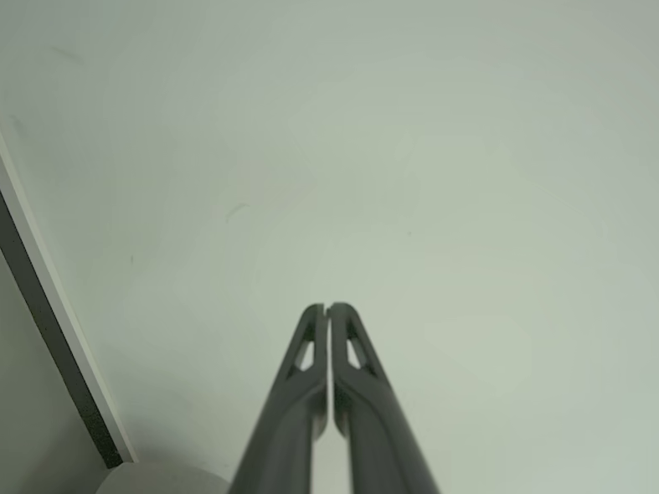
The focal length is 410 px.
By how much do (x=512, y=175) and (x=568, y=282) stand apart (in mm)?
196

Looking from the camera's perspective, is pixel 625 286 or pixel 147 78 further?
pixel 625 286

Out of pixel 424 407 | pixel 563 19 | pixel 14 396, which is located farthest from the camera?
pixel 424 407

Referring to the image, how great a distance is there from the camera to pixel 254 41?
0.48 meters

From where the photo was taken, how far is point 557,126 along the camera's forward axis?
0.52 meters

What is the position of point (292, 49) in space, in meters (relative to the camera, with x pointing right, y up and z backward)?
(-0.042, 0.227, -0.488)

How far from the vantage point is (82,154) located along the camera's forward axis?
0.54m

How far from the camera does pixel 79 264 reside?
0.60 metres

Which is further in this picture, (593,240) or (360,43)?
(593,240)

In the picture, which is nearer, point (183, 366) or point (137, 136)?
point (137, 136)

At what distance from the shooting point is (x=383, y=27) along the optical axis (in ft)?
1.57

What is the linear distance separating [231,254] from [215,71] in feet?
0.78

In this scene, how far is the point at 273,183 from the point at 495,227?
1.020 ft

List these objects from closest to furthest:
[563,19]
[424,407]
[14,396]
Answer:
[563,19] → [14,396] → [424,407]

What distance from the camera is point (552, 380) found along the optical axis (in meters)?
0.68

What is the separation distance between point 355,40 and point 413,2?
73 mm

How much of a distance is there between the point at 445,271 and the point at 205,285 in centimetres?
36.1

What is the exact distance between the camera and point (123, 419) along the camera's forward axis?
2.417ft

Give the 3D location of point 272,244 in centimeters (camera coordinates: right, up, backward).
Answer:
(-8.1, 0.3, -58.6)

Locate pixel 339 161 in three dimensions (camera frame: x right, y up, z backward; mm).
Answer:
(13, 110, -539)

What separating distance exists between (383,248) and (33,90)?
49.5cm

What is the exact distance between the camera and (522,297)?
0.62 metres

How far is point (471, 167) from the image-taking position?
0.54 metres
